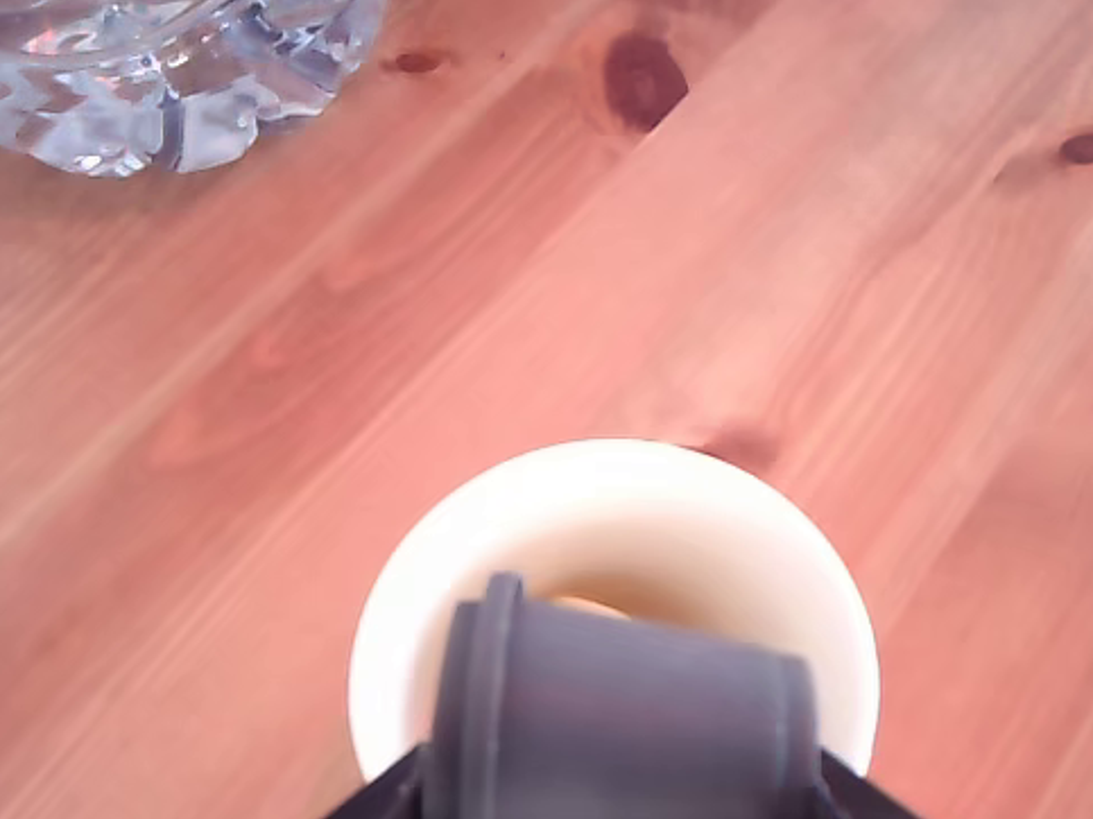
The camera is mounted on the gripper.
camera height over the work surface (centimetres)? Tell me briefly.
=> The camera is at 23.2 cm.
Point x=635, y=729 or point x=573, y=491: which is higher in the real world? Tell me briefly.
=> It's point x=635, y=729.
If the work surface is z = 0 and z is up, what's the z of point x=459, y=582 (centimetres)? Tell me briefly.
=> Its height is 6.8 cm.
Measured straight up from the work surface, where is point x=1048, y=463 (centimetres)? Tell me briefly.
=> Its height is 0.0 cm.
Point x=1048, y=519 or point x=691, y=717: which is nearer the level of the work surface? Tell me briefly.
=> It's point x=1048, y=519.
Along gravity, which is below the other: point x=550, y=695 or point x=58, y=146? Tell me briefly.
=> Point x=58, y=146 is lower.
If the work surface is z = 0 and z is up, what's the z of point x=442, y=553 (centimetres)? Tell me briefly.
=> Its height is 7.6 cm.
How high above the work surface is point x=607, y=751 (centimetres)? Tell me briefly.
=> It's 11.8 cm up.
